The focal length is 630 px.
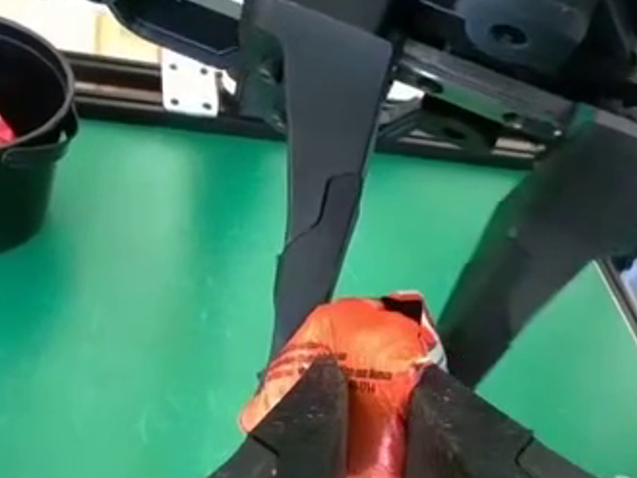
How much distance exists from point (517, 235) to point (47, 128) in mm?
342

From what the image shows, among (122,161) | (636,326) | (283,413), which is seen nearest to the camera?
(283,413)

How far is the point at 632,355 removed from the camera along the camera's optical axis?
57.5 centimetres

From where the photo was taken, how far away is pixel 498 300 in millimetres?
121

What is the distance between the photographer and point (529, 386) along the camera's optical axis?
0.51 meters

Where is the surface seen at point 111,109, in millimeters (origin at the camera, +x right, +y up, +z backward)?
(-186, 116, -570)

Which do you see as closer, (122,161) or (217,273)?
(217,273)

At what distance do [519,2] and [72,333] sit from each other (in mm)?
387

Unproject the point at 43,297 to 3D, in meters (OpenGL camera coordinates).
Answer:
(-0.194, -0.041, -0.438)

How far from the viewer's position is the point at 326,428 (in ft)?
0.25

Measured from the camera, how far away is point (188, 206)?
0.53 metres

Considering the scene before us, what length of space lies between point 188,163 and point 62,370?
229 millimetres

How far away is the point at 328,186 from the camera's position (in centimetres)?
12.2

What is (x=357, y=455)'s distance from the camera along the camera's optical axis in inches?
3.76

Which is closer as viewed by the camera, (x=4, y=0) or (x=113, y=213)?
(x=113, y=213)

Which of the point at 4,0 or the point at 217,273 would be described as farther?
the point at 4,0

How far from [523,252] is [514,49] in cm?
4.0

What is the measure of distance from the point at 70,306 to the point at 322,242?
365 millimetres

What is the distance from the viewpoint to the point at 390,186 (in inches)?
24.93

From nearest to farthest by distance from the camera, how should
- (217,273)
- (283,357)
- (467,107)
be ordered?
(283,357), (467,107), (217,273)

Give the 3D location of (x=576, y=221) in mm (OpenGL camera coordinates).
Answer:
(48, 3, -117)

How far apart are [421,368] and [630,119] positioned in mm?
67

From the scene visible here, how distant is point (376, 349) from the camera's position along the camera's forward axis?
0.10 metres
